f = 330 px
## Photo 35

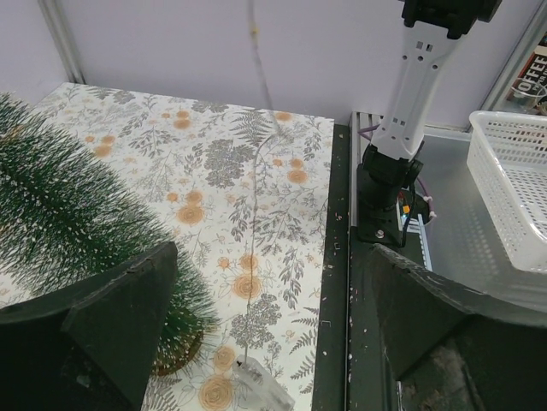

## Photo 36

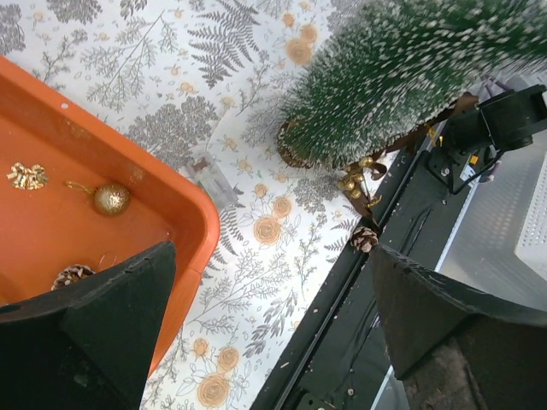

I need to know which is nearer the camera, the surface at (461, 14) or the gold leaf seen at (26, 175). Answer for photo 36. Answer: The surface at (461, 14).
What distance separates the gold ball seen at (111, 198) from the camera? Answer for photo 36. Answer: ~370 mm.
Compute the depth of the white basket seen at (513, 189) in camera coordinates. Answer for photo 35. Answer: ~506 mm.
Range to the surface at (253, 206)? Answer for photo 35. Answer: ~598 mm.
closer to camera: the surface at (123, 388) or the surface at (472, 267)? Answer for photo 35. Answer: The surface at (123, 388).
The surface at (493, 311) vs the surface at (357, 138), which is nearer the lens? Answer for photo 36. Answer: The surface at (493, 311).
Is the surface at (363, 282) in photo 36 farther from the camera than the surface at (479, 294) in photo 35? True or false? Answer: True.
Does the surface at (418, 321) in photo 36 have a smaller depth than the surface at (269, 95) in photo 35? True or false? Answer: True.
